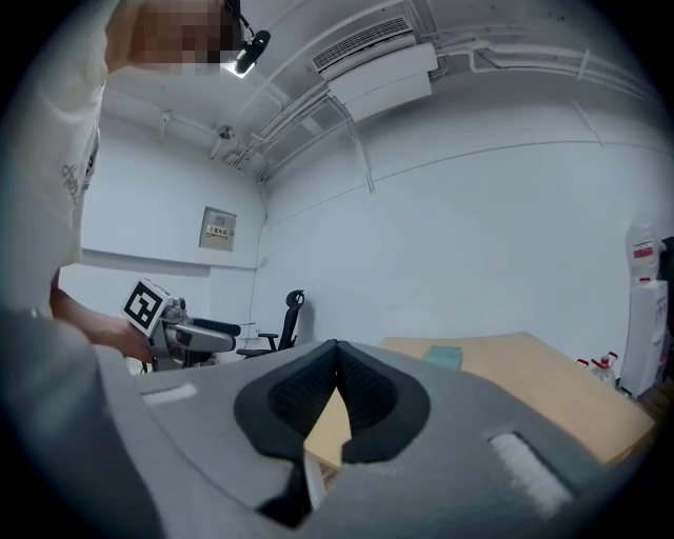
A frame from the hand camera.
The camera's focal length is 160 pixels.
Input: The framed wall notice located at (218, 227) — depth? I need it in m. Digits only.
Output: 1.745
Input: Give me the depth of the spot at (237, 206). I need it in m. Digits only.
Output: 1.961
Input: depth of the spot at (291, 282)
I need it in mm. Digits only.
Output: 1828
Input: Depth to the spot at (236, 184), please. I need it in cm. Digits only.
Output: 194.5
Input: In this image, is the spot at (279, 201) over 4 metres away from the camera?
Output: no
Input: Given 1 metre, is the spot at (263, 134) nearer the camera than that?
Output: no
